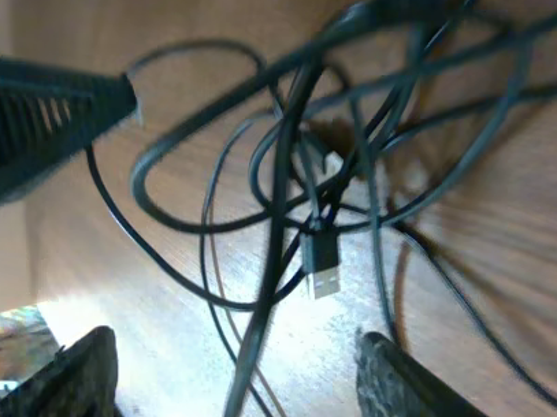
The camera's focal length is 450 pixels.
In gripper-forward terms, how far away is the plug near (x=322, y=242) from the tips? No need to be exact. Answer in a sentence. Ignoring sideways offset, the plug near (x=322, y=242) is ahead of the fingertips along the gripper's axis by 78 mm.
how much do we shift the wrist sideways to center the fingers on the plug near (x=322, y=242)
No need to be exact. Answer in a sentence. I need to move sideways to line up with the plug near (x=322, y=242), and the move is 31 mm to the right.
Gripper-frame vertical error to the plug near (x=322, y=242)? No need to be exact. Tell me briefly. Go 20 mm down.
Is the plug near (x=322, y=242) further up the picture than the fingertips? Yes.
